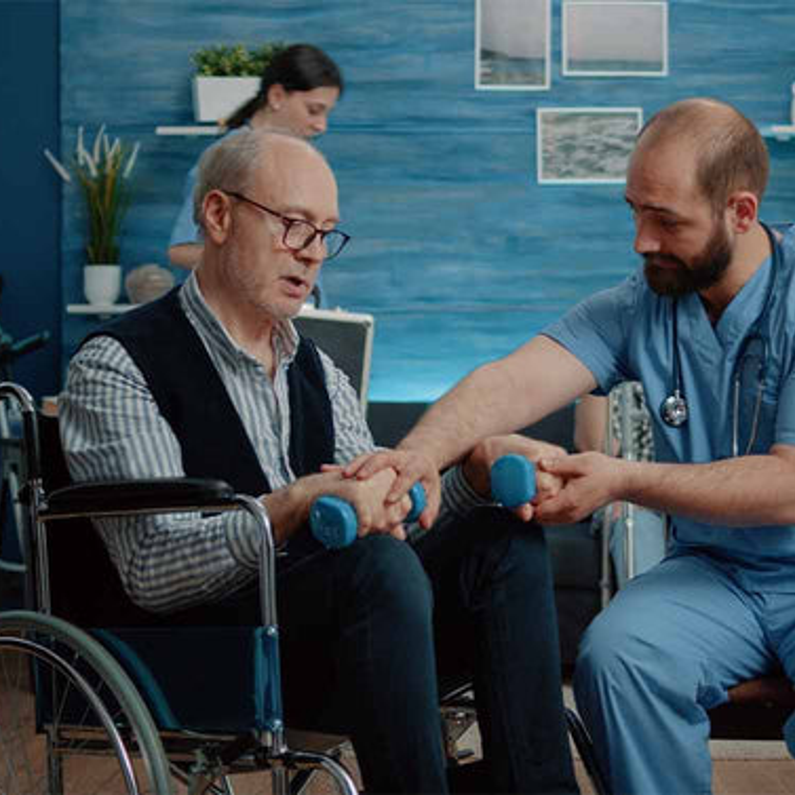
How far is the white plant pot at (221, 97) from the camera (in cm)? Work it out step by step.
Endpoints: (191, 88), (260, 88)
True size ≈ 21.6 cm
Size in pixels = 260 - 191 = 69 px
Focal length ≈ 1580 px
Distance from the camera = focal length · true size / size in pixels = 1580 · 21.6 / 69 = 494.6 cm
